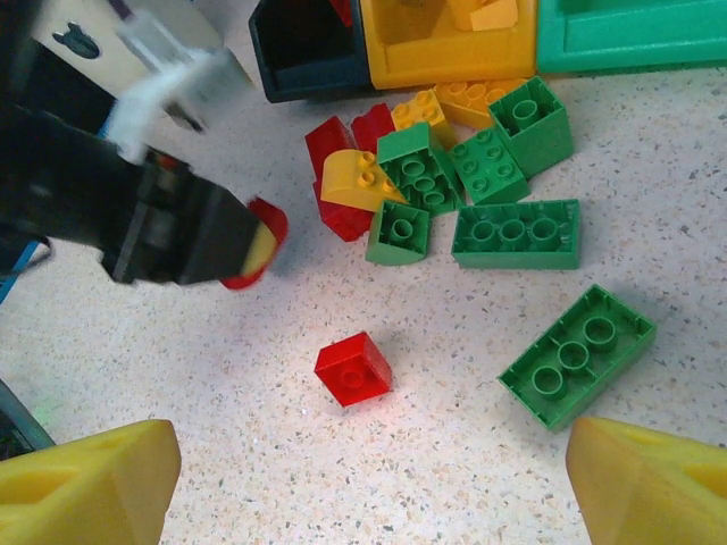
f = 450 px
If sunlight bounced off a mirror at the long green brick located at x=576, y=355 and landed on the red cube located at x=353, y=368, which way in the frame would the reflected light travel, left or right?
left
Suppose the camera faces due south. Is the red cube located at x=353, y=368 on the east or west side of the long green brick located at x=576, y=355?
east
